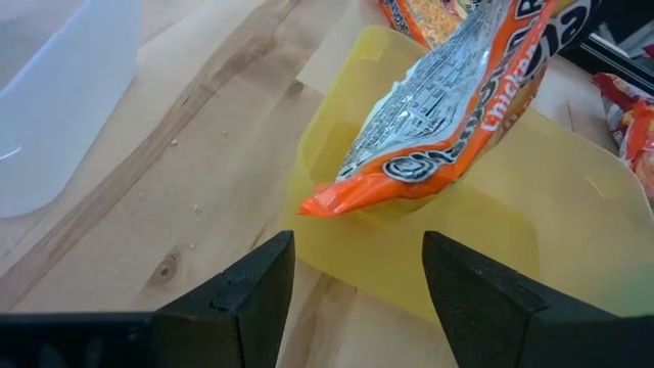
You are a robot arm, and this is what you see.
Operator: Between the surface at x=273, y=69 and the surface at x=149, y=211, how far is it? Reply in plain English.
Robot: The surface at x=149, y=211 and the surface at x=273, y=69 sit about 5.2 inches from each other.
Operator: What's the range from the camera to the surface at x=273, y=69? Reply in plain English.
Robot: Relative to the camera, the surface at x=273, y=69 sits at a depth of 9.2 inches.
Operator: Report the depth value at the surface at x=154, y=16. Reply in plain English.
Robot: In camera coordinates, the surface at x=154, y=16 has a depth of 8.7 inches.
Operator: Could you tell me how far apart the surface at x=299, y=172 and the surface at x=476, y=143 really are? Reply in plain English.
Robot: The surface at x=299, y=172 and the surface at x=476, y=143 sit about 4.5 inches from each other.
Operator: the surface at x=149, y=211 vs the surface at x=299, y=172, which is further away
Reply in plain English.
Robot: Comparing how far the surface at x=149, y=211 and the surface at x=299, y=172 are from the camera, the farther is the surface at x=299, y=172.
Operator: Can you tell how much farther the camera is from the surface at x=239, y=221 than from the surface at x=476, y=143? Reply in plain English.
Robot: Depth-wise, the surface at x=239, y=221 exceeds the surface at x=476, y=143 by 3.0 inches.
